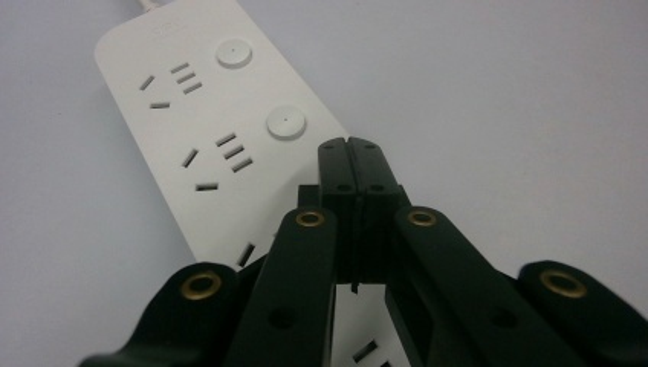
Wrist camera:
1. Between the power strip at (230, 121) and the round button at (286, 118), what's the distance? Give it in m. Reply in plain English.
The distance from the power strip at (230, 121) to the round button at (286, 118) is 0.022 meters.
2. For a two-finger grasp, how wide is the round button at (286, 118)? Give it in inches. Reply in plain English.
The round button at (286, 118) is approximately 0.6 inches in width.
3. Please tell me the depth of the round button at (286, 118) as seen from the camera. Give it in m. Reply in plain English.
The estimated depth of the round button at (286, 118) from the camera is 0.122 meters.
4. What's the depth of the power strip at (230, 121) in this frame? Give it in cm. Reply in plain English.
The z-distance from the camera to the power strip at (230, 121) is 12.4 centimeters.
